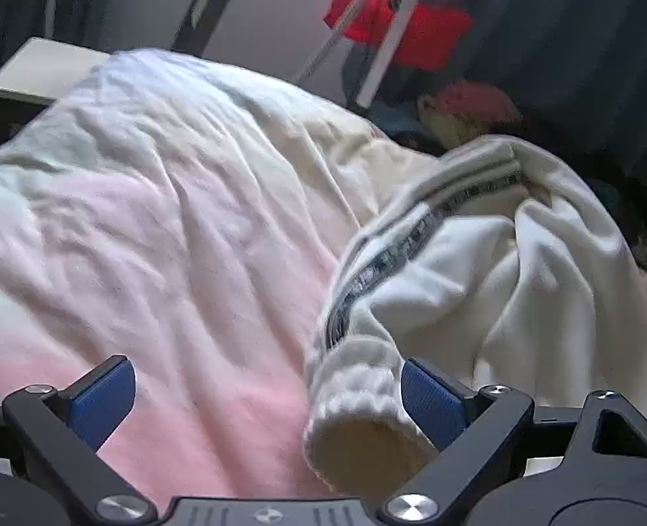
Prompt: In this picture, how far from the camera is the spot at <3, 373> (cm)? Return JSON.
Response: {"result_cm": 20.7}

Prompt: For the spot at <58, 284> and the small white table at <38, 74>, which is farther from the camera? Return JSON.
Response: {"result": "small white table at <38, 74>"}

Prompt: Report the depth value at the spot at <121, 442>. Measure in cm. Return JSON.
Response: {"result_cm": 22.2}

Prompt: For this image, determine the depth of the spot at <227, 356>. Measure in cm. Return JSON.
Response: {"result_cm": 29.5}

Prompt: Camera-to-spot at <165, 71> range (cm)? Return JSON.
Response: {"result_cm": 53.3}

